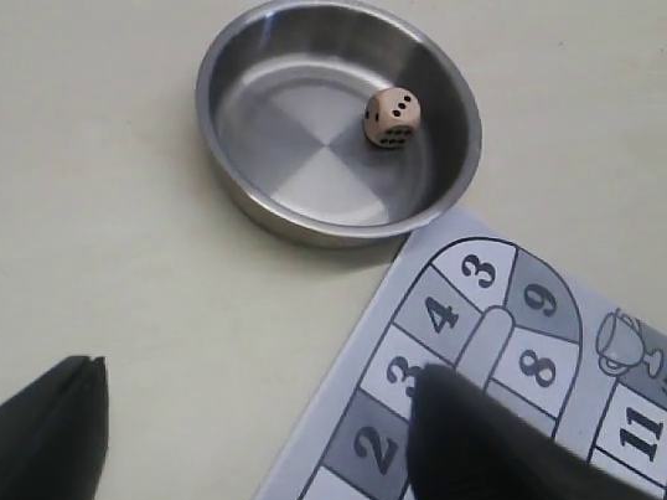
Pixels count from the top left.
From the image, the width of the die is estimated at 0.04 m.
